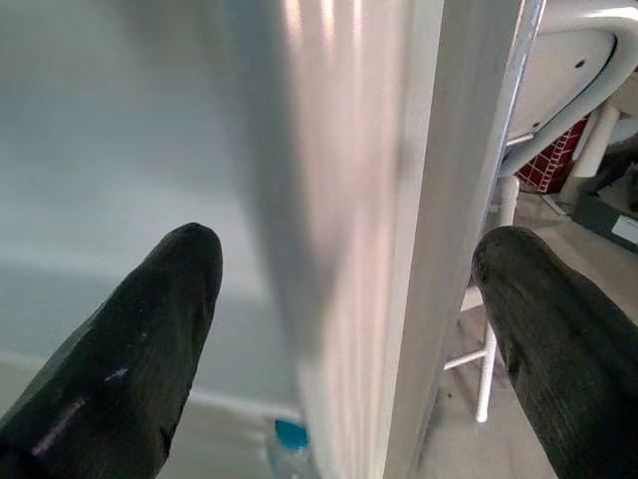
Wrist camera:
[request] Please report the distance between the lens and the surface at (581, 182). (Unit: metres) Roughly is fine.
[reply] about 1.06 metres
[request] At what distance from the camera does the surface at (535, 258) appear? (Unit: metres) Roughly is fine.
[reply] about 0.08 metres
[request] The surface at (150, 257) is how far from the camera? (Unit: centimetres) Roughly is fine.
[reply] about 8 centimetres
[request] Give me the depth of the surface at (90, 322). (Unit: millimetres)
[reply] about 68 millimetres
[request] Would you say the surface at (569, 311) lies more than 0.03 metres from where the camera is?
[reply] yep
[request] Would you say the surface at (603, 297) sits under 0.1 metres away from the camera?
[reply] yep
